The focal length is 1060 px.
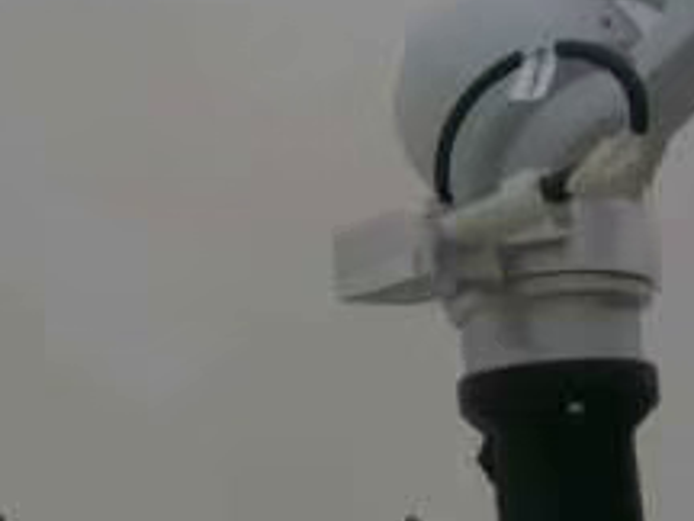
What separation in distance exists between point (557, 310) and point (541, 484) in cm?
5.9

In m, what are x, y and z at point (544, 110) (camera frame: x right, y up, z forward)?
(0.062, 0.049, 0.367)

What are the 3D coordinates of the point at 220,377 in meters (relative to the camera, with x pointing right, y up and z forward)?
(-0.087, -0.079, 0.708)

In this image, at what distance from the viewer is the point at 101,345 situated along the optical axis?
2.244 ft

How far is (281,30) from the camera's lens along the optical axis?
74.4cm

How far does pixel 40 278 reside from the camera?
675 millimetres

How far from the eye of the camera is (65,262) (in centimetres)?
68.2

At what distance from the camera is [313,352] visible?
73.2 cm

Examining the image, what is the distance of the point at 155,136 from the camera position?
0.709 meters

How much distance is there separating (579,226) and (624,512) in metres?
0.097

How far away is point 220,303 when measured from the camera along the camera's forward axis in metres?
0.714

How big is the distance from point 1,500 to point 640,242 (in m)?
0.451

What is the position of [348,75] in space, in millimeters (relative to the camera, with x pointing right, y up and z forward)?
(-2, 129, 758)

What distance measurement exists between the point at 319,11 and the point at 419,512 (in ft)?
1.157

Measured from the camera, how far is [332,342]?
73.8cm

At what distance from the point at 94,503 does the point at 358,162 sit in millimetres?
295

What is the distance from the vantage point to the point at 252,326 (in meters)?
0.720

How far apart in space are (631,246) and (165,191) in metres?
0.405
